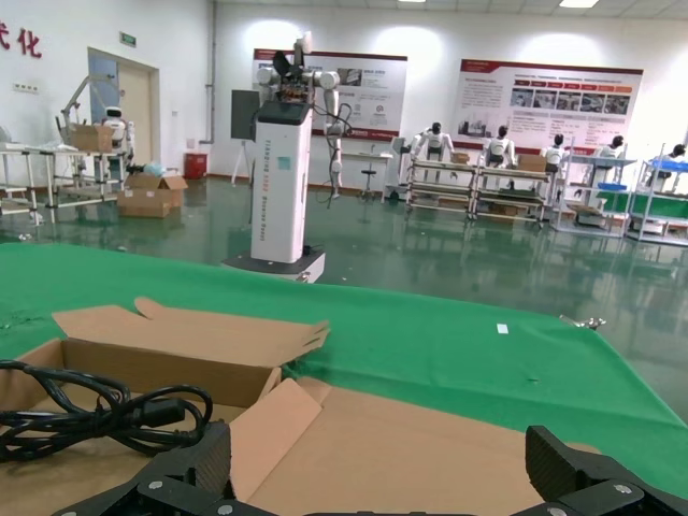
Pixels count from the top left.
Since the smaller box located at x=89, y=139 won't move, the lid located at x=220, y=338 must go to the left in the image to meet it.
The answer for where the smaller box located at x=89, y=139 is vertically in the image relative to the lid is up.
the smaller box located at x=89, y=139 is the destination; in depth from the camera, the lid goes farther
